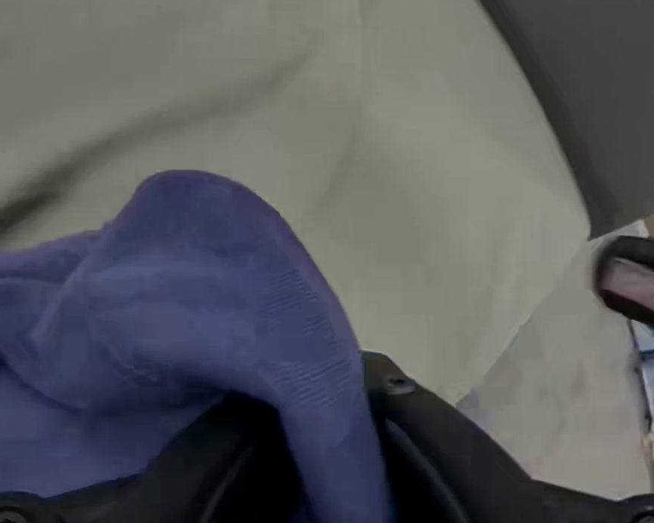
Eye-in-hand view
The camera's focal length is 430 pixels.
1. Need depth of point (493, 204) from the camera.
460 millimeters
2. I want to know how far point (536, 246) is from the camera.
512 millimeters
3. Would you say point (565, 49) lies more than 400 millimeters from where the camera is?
yes
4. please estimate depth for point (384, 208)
329 millimeters
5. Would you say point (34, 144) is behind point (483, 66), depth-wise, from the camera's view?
no
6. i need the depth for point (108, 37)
204 millimeters
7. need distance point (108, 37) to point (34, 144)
86 millimeters
